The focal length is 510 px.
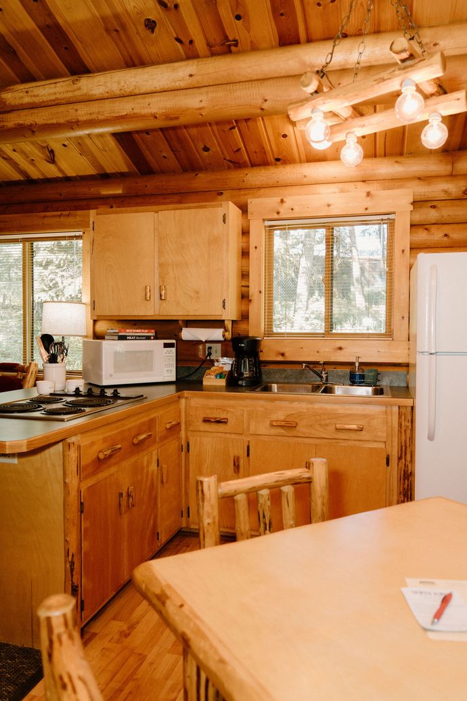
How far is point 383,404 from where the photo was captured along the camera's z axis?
2658 millimetres

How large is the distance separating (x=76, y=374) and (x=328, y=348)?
6.45ft

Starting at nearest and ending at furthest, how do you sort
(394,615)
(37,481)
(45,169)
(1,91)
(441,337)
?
(394,615) → (37,481) → (441,337) → (1,91) → (45,169)

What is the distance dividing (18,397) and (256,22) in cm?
227

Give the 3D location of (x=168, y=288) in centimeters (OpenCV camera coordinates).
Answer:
(-42, -41, 332)

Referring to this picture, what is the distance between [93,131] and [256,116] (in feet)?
3.34

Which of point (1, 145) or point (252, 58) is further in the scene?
point (1, 145)

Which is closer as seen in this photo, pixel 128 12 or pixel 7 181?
pixel 128 12

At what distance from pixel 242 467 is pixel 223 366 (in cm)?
75

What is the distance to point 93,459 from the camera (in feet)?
6.66

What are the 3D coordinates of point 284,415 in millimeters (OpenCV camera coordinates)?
(283, 360, 2795)

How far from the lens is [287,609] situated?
858 mm

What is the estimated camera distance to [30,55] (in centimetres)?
294

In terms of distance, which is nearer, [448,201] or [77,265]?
[448,201]

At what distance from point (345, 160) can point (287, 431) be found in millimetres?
1513

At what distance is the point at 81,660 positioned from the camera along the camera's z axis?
54cm

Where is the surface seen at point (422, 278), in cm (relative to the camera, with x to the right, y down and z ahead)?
(96, -37, 255)

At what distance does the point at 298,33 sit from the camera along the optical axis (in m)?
2.57

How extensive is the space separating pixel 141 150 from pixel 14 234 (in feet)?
4.28

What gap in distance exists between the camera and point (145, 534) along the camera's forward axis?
8.20 feet

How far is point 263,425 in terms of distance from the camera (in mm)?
2834

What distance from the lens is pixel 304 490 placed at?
9.08 ft

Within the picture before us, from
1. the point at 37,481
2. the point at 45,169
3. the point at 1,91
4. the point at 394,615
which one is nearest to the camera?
the point at 394,615
